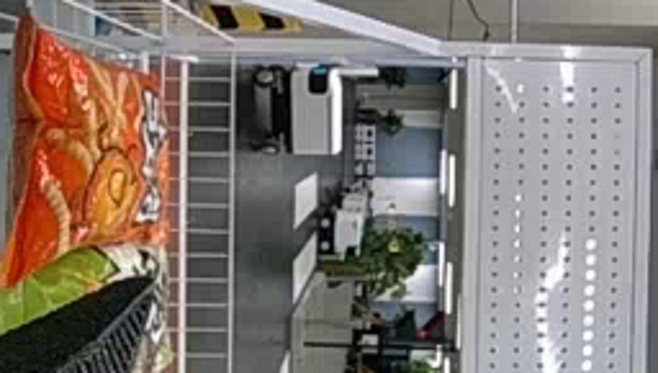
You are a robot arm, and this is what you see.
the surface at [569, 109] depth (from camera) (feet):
2
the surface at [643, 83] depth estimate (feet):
2
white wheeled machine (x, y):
[314, 109]
